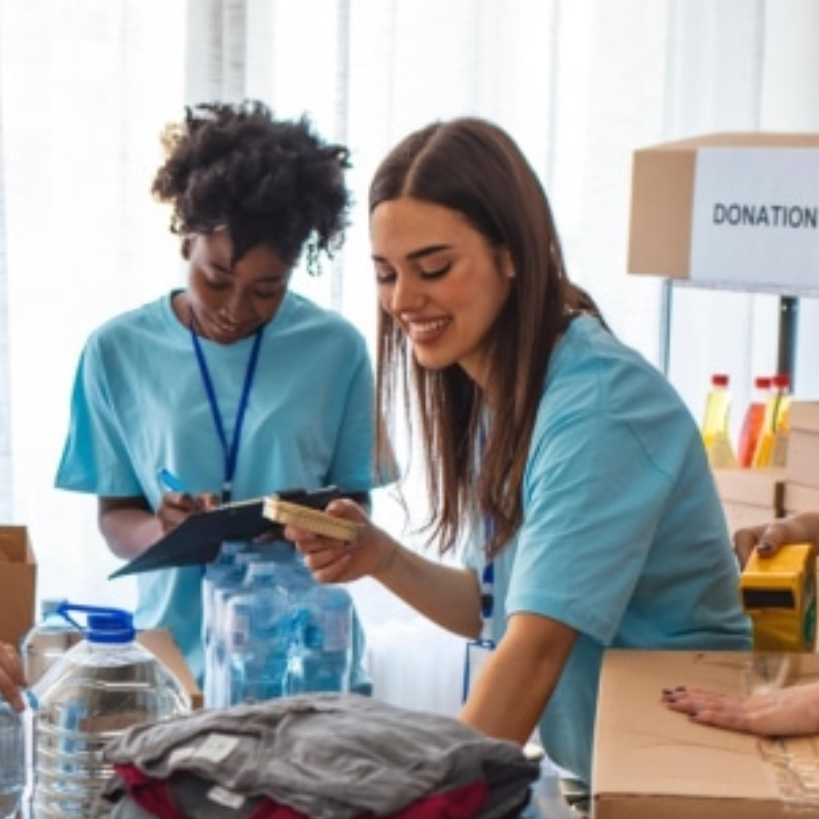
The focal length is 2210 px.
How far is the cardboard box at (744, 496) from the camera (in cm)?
364.1
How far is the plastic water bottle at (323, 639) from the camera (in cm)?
260.9
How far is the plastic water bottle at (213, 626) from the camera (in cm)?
258.0
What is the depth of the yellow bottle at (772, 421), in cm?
381.6
